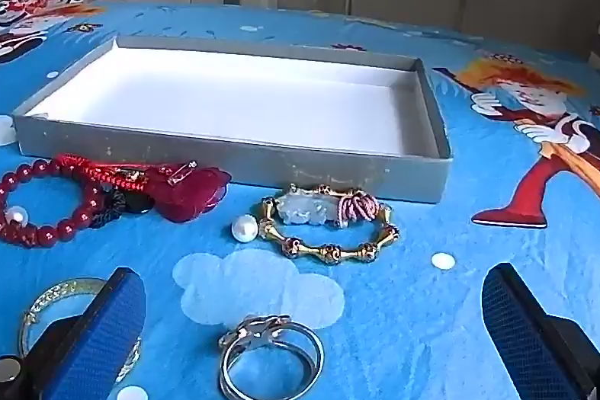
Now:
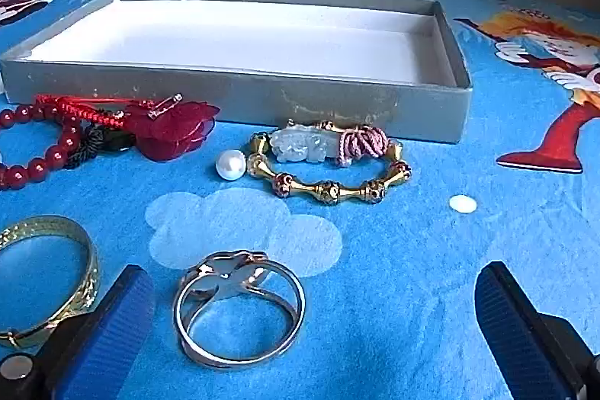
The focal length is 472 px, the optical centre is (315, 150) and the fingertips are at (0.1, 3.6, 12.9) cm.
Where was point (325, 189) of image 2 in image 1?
[328, 252]
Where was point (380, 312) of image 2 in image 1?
[378, 358]
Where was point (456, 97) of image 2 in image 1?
[438, 165]
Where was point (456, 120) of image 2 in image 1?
[437, 184]
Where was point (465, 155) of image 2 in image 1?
[444, 214]
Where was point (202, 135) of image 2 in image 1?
[216, 200]
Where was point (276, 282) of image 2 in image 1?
[294, 336]
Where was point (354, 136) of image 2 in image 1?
[350, 202]
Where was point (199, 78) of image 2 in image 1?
[210, 145]
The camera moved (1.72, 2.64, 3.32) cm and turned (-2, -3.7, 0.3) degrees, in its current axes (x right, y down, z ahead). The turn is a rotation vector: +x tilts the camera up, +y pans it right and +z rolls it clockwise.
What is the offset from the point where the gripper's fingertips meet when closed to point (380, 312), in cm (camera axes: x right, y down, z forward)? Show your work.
In image 1: (378, 358)
Lens distortion: too large to triangulate
Depth by eye ≈ 15.5 cm
Right of the camera ≈ 2.3 cm
Down from the camera ≈ 5.6 cm
From the fingertips = (right, down, depth) - fingertips = (2.3, 5.6, 15.5) - (0.1, 3.6, 12.9) = (2.2, 2.0, 2.6) cm
Between the fingers? no
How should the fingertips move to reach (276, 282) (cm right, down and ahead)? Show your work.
In image 1: (294, 336)
Lens distortion: small
Without the rotation = (294, 336) rotated by (2, 3.7, -0.3) degrees = (325, 317)
Disparity in x = 325 - 276 = 49 px
Pixels from centre = 325 - 315 = 10 px
Depth = (focal length × move right - pixels from centre × move ahead) / disparity = (472 × 1.72 - 10 × 3.32) / 49 = (811.84 - 33.2) / 49 = 778.64 / 49 = 15.9 cm
Right of the camera ≈ -1.3 cm
Down from the camera ≈ 4.6 cm
From the fingertips = (right, down, depth) - fingertips = (-1.3, 4.6, 15.9) - (0.1, 3.6, 12.9) = (-1.4, 1.0, 3.0) cm
Between the fingers? no
